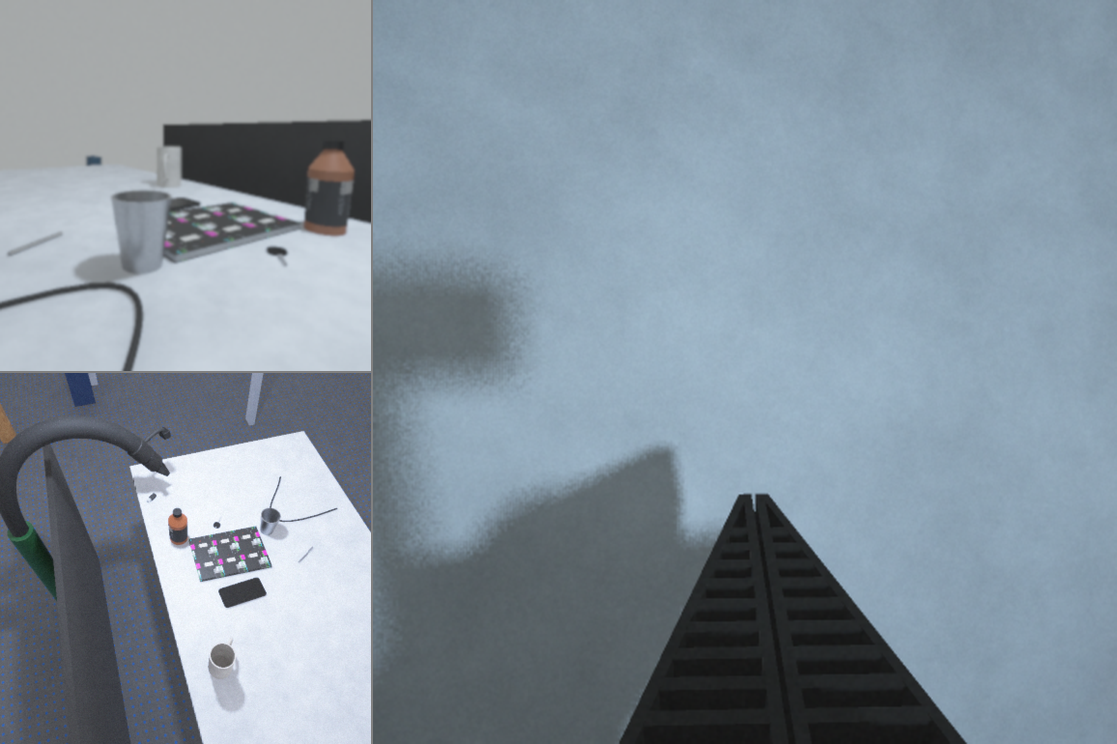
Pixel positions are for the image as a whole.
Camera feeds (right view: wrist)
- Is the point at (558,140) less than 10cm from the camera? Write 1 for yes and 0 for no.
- 0
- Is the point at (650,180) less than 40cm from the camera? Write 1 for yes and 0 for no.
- 1
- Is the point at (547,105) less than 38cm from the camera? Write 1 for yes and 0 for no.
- 1
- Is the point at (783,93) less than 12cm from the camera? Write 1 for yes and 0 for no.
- 0
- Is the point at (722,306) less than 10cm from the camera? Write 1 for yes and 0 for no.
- 0
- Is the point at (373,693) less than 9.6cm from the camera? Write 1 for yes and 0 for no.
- 0
